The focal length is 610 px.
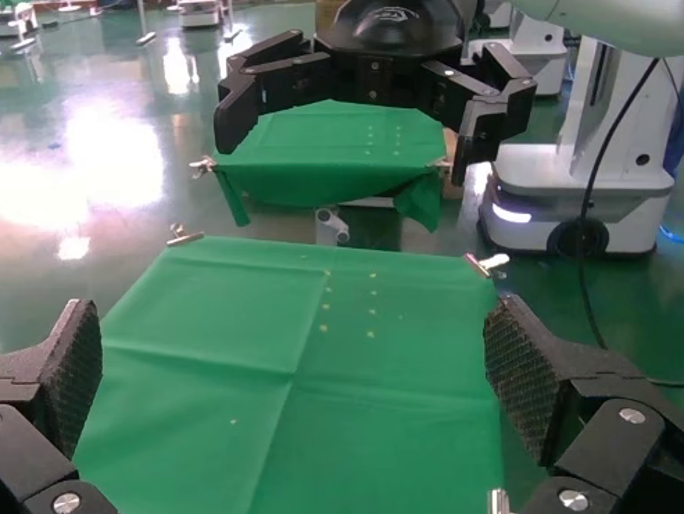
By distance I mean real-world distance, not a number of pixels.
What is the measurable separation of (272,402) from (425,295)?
383mm

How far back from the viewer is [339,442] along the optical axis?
76.2cm

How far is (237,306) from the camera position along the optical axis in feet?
3.347

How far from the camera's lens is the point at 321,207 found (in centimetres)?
187.8

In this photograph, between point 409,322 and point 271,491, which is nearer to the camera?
point 271,491

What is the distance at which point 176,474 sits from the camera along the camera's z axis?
697mm

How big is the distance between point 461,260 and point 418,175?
659mm

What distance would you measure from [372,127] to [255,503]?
1.607 metres

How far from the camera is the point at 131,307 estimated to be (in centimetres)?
99.3

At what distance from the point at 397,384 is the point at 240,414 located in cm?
22.9

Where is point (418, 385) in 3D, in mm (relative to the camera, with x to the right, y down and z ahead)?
(104, 183, 871)

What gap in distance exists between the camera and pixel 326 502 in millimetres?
680

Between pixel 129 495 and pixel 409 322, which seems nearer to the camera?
pixel 129 495

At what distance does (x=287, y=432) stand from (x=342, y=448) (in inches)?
2.85

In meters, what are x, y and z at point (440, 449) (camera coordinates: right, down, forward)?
(0.120, 0.240, 0.766)

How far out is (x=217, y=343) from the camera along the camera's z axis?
925 millimetres

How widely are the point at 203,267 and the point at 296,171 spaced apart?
0.734 metres

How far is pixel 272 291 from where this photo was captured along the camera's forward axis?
1068 mm

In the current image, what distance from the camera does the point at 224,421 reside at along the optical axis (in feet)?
2.559

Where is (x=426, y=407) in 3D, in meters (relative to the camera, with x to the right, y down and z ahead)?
(0.111, 0.204, 0.832)
